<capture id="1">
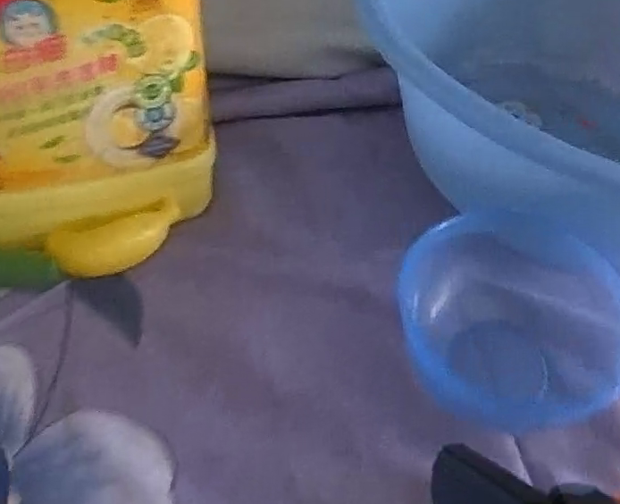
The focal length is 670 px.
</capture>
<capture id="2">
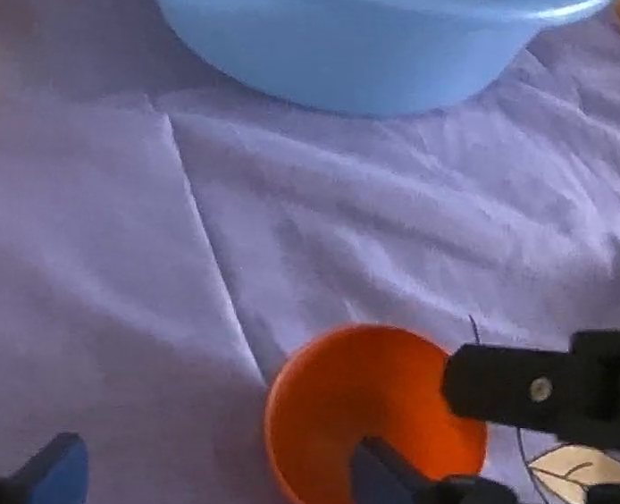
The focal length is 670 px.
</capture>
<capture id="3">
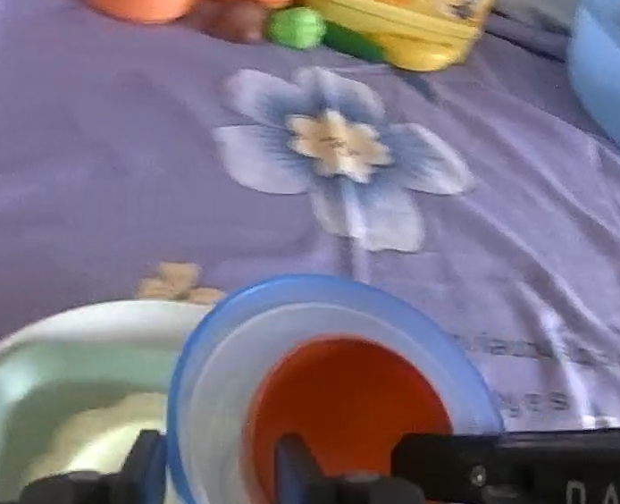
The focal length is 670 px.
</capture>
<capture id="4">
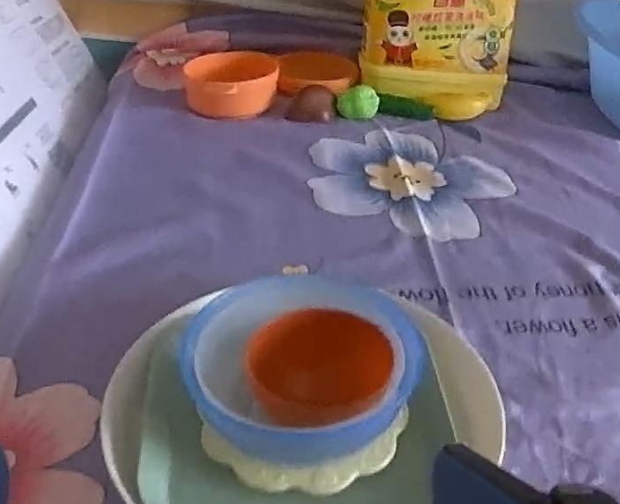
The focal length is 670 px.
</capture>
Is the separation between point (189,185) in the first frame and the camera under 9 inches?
Nope

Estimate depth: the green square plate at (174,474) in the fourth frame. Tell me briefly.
About 11.0 inches from the camera.

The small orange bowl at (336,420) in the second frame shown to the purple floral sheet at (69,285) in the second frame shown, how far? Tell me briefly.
4.4 inches

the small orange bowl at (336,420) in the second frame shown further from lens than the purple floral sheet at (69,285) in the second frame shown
Nope

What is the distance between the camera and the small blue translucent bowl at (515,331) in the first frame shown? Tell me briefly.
11.7 inches from the camera.

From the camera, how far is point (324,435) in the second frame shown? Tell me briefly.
Somewhere near 7.6 inches.

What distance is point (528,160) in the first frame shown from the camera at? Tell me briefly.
That's 10.4 inches.

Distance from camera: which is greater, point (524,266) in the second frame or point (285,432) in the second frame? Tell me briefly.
Point (524,266) in the second frame lies farther out.

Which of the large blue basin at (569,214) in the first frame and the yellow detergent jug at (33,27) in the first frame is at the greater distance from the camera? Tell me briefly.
The large blue basin lies farther out.

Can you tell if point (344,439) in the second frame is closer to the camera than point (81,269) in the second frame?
Yep

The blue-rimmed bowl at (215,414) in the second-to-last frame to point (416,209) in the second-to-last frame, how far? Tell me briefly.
Best guess: 10.3 inches.

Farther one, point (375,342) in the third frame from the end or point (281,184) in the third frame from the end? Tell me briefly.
Point (281,184) in the third frame from the end is farther.

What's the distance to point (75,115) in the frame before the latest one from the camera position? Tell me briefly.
Point (75,115) in the frame before the latest one sits about 14.5 inches away.

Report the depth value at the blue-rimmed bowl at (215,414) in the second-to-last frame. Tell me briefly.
Roughly 6.3 inches.

